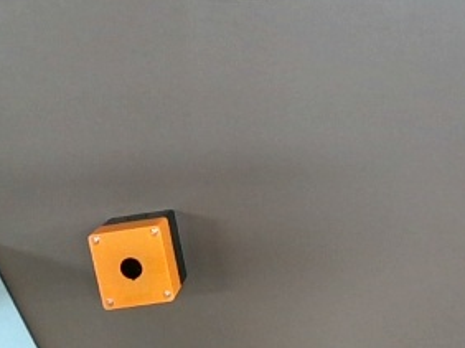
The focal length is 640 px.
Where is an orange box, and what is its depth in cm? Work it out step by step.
Location: (136, 251)
Opposite edges: (95, 268), (183, 252)
Span in the image = sqrt((183 - 95)**2 + (268 - 252)**2) = 89 px
Actual span ~ 8.7 cm
Depth = focal length * actual span / span in the image = 640 * 8.7 / 89 = 62.6 cm
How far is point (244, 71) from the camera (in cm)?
64.7
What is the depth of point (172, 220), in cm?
66.7
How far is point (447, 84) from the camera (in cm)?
64.1
